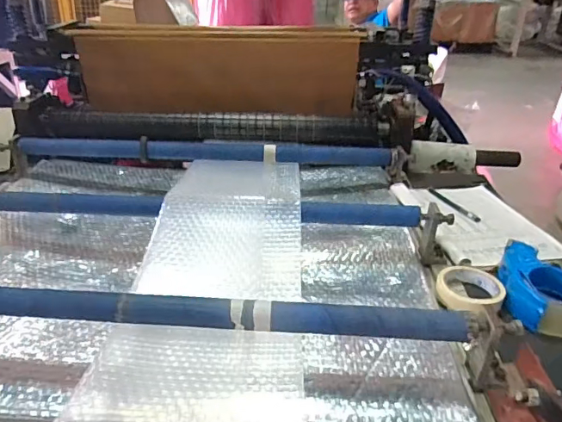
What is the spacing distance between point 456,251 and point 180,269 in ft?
1.540

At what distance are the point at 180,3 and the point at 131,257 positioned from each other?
2.056m

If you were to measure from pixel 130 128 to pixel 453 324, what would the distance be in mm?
920

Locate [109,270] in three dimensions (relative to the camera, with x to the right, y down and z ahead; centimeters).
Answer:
(-28.7, 10.0, 78.6)

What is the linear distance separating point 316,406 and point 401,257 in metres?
0.339

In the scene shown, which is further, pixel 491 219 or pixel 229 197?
pixel 491 219

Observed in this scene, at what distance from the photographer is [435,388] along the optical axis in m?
0.578

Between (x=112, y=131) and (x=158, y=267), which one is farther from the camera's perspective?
(x=112, y=131)

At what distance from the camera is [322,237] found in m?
0.886

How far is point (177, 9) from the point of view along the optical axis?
97.60 inches

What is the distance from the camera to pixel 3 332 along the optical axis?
63.7 cm

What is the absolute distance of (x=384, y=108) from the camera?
1204 mm

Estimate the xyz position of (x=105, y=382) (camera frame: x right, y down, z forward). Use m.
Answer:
(-0.178, 0.174, 0.476)

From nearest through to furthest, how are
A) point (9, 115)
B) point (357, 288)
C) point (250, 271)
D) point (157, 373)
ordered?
point (157, 373), point (250, 271), point (357, 288), point (9, 115)

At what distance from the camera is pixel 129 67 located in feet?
4.729

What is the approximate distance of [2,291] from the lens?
1.870ft

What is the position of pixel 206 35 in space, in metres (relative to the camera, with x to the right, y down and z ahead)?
(-0.223, -0.520, 1.410)

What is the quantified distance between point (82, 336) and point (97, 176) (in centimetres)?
54.1

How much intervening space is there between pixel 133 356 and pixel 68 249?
1.295ft

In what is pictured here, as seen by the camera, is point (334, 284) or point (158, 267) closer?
point (158, 267)

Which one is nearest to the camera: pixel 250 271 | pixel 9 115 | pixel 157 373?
pixel 157 373

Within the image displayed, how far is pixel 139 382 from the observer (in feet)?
1.585

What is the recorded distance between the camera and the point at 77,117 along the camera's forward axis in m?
1.182
